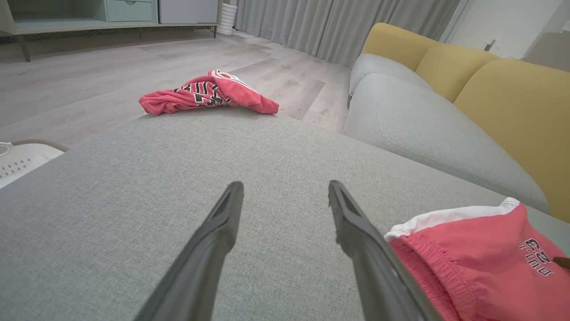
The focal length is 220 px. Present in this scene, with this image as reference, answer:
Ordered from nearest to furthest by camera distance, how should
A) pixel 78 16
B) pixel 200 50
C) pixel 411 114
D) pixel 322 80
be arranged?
pixel 411 114 → pixel 78 16 → pixel 200 50 → pixel 322 80

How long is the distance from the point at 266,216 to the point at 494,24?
2701mm

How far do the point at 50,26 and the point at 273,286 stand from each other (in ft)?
6.203

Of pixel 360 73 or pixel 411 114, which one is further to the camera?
pixel 360 73

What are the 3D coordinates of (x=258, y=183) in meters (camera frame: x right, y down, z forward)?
(-0.033, 0.016, 0.267)

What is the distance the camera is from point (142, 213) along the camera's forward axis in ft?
0.680

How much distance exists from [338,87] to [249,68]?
93.3 centimetres

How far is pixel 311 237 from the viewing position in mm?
225

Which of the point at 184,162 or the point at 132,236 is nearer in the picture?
the point at 132,236

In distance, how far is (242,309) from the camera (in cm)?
16.8

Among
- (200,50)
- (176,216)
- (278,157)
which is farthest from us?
(200,50)

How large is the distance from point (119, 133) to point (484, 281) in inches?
17.72

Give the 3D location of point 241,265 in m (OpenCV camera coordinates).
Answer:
(-0.039, 0.084, 0.190)

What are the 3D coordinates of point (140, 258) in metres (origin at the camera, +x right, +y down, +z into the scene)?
(-0.121, 0.074, 0.178)

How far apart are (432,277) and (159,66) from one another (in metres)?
1.833

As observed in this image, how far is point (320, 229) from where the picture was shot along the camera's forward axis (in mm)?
234

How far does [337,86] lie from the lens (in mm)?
2268

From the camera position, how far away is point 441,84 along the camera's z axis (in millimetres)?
1599

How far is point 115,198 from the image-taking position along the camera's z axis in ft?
0.703

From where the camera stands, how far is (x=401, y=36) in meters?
2.293

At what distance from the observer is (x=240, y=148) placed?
31.7cm

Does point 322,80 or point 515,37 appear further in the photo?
point 322,80

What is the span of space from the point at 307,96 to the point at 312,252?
1.709 m
